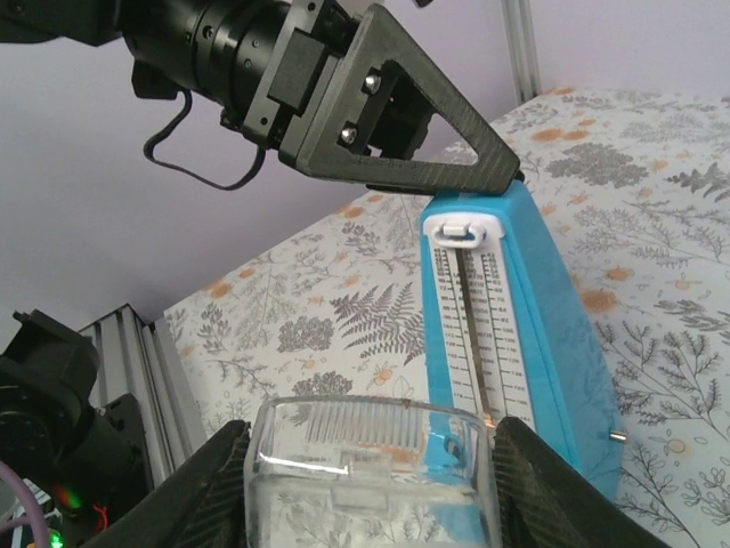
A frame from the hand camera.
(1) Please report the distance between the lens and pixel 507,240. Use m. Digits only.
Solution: 0.186
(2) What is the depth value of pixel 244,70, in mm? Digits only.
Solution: 220
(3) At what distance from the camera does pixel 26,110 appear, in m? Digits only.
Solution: 0.536
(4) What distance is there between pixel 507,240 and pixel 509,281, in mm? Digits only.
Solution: 17
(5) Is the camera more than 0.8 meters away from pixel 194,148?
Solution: No.
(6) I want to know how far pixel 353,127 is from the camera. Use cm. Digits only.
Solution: 19.4
